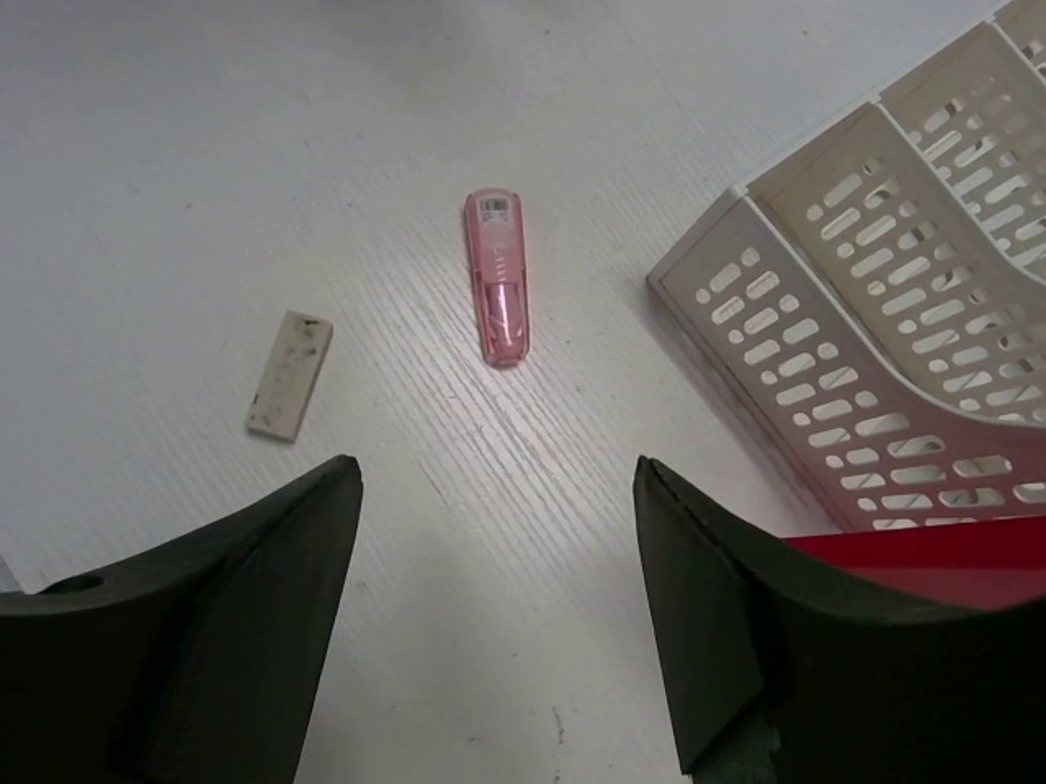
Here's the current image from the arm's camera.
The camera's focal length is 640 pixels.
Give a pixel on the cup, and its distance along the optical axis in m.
No cup in view, so I can't say.
What does the small grey block measure across?
0.023 metres
At which pixel can you see a white slotted file rack, and how far away, in m?
(885,325), 0.326 metres
